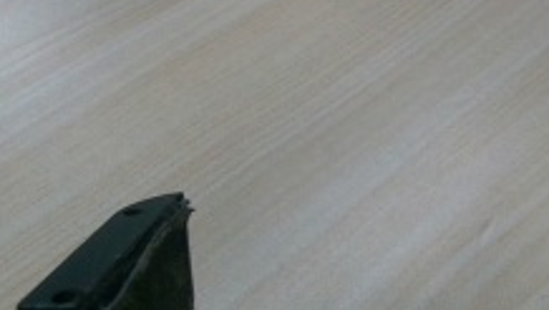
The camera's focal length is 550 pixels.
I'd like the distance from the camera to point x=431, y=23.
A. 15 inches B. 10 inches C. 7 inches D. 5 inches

C. 7 inches

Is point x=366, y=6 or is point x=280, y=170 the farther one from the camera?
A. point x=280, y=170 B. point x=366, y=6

B. point x=366, y=6

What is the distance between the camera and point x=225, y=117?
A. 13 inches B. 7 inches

B. 7 inches

